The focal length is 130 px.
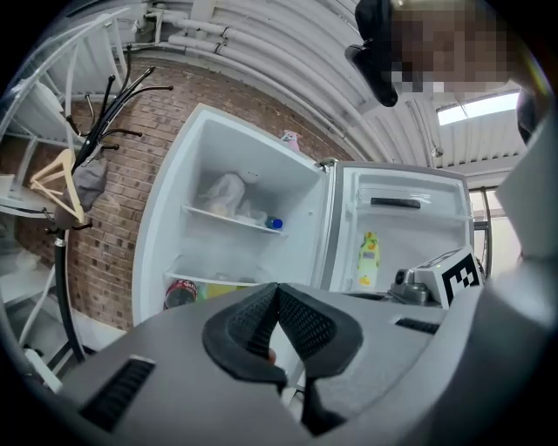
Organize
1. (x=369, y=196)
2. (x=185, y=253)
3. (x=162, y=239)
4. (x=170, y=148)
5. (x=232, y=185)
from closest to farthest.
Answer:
(x=170, y=148) → (x=162, y=239) → (x=369, y=196) → (x=232, y=185) → (x=185, y=253)

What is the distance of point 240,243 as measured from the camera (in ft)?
2.359

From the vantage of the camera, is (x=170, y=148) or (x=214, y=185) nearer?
(x=170, y=148)

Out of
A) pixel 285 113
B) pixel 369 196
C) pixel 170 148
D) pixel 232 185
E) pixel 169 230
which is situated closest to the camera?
pixel 170 148

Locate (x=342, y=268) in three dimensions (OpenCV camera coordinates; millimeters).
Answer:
(169, 125, 318)

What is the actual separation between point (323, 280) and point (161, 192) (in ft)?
1.478

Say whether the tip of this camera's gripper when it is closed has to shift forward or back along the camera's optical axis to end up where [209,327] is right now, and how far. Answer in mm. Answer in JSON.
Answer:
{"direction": "back", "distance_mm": 65}

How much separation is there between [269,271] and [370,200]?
0.498 m

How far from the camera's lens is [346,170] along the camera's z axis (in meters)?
0.382

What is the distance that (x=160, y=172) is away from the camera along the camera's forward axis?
0.709 ft

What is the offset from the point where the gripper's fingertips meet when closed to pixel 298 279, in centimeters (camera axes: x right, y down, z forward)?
(6.2, 14.7, 32.5)

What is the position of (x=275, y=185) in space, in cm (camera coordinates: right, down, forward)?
(-1.5, -16.5, 58.9)

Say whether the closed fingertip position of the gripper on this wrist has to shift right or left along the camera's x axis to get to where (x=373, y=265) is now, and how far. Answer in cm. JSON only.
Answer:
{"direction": "right", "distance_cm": 20.8}

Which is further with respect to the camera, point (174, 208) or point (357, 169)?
point (357, 169)

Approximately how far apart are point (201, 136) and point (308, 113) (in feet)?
4.506

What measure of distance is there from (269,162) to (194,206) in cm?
41.2

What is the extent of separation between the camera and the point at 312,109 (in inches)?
41.34

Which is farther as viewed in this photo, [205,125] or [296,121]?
[296,121]

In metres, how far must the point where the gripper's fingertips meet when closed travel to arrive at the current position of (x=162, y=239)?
0.322

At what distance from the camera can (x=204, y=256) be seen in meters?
0.617

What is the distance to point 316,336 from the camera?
0.058m

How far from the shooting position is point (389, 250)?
0.276 m

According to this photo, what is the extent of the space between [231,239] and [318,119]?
1506 mm

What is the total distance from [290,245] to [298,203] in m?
0.174

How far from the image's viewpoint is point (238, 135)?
0.323 metres

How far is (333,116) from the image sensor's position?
109.0 centimetres

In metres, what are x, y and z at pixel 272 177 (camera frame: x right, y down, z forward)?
(-0.024, -0.183, 0.520)
